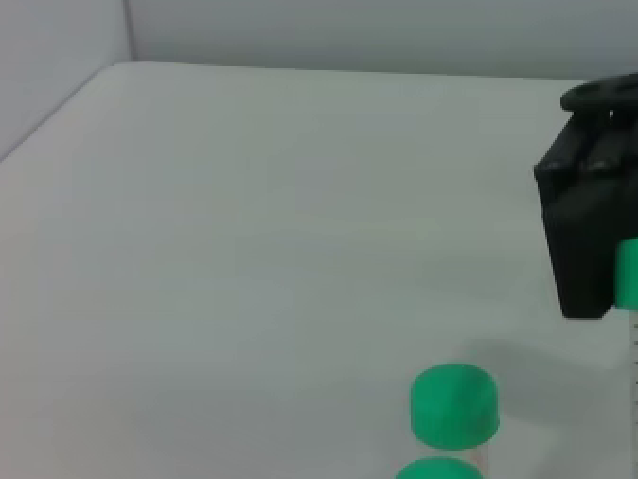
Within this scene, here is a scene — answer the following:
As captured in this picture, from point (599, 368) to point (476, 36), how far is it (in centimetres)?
34.8

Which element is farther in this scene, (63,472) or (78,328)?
(78,328)

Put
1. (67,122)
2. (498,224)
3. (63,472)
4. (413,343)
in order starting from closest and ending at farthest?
(63,472)
(413,343)
(498,224)
(67,122)

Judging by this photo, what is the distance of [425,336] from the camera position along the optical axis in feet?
1.629

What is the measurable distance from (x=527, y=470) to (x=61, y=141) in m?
0.376

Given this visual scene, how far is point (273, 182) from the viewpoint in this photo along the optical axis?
63.2cm

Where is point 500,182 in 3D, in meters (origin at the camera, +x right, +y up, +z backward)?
(0.099, 0.031, -0.623)

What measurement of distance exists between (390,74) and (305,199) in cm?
18.4

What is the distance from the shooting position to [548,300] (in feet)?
1.703

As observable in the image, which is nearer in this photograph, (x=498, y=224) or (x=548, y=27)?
(x=498, y=224)

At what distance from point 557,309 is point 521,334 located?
0.087 ft

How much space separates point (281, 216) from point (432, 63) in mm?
233

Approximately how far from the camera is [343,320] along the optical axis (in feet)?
1.671

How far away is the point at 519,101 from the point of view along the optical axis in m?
0.720

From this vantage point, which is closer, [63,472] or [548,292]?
[63,472]

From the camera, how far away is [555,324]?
50.0cm

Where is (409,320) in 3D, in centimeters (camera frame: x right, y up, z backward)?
(4.0, -3.6, -50.7)

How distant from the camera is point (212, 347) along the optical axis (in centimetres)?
49.5

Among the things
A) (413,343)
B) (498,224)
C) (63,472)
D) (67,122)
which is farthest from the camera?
(67,122)

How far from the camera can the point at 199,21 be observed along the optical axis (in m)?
0.793

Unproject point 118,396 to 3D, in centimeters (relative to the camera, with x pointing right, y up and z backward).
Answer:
(-8.0, -6.3, -46.8)

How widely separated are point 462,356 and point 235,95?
316 mm

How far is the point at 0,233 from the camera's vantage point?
0.588 meters
